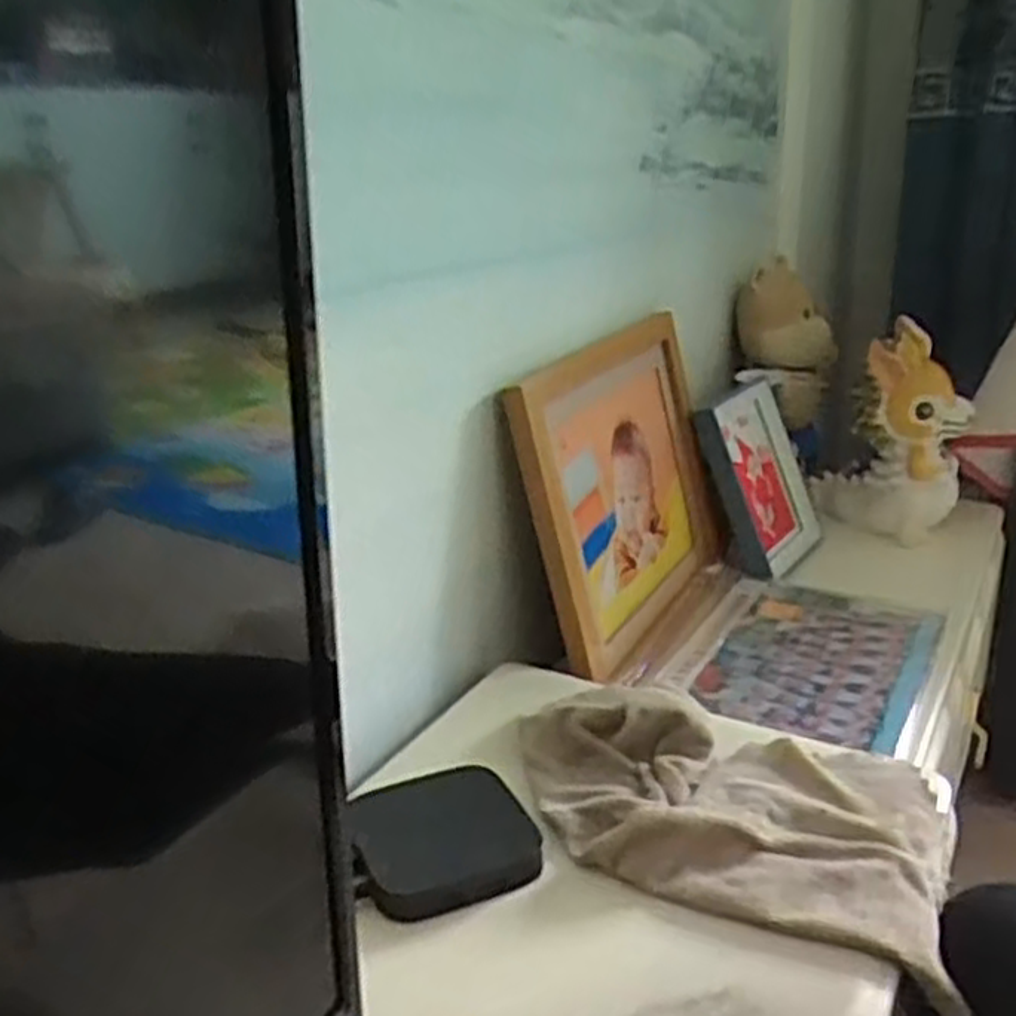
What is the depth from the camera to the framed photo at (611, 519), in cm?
93.0
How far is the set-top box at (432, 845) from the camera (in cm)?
59.6
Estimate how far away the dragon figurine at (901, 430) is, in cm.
118.1
